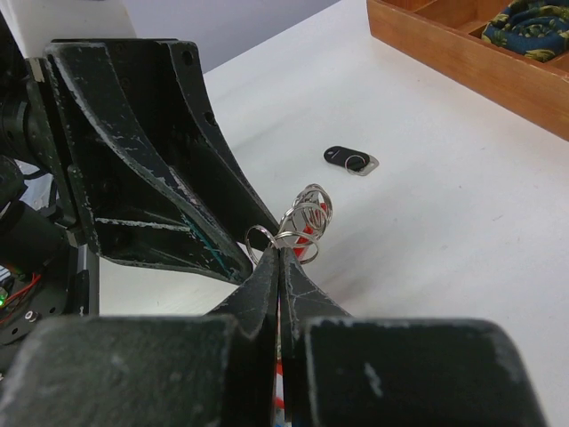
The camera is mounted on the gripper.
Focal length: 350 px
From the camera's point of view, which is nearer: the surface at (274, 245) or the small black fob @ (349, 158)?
The surface at (274, 245).
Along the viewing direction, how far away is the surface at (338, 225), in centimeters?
28.8 centimeters.
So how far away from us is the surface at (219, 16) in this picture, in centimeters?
57.1 centimeters.
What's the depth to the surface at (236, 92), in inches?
19.4 inches.
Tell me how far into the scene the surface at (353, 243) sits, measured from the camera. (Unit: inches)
10.7 inches.
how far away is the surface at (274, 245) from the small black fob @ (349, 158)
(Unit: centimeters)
18.9 centimeters.
